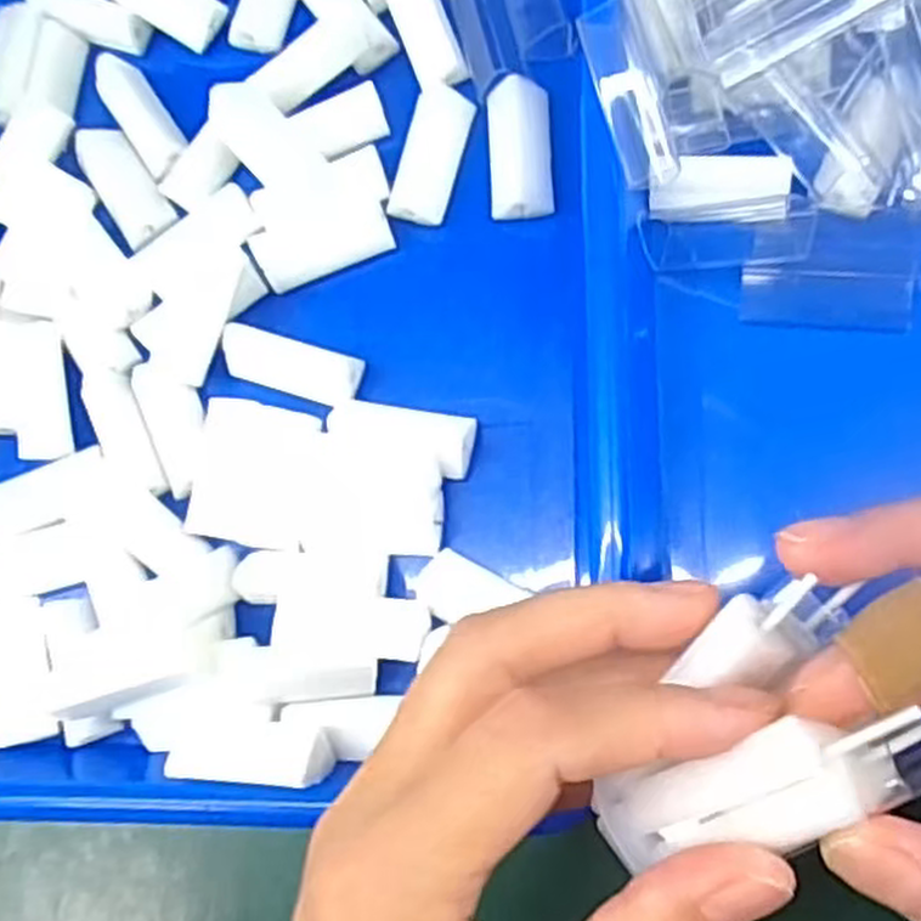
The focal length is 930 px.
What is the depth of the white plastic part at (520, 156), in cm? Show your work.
Opposite edges: (516, 74), (523, 219)
True size ≈ 4.9 cm
Apparent size = sqrt((523 - 516)^2 + (219 - 74)^2) = 145 px
Distance = focal length * true size / apparent size = 930 * 4.9 / 145 = 31.4 cm
